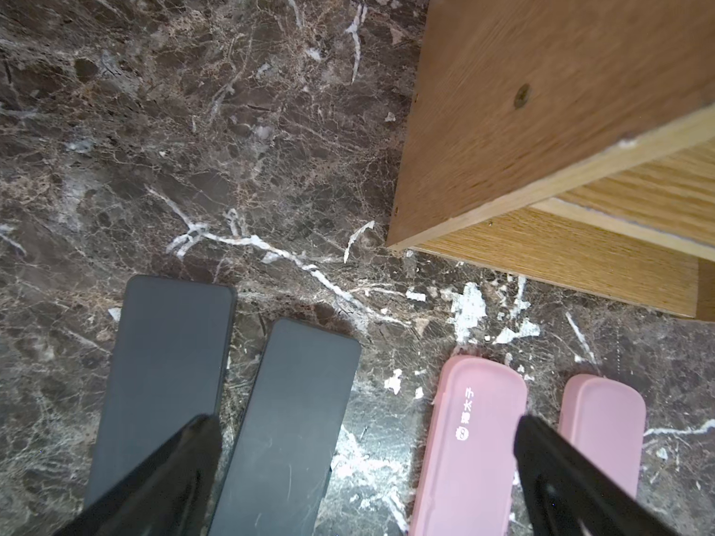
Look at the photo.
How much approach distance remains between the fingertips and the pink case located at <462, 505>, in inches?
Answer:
About 3 inches
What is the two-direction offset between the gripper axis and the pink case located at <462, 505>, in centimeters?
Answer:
7 centimeters to the right; 19 centimeters down
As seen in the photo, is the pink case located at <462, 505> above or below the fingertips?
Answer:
Below
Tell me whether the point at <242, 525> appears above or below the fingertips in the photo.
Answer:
Below
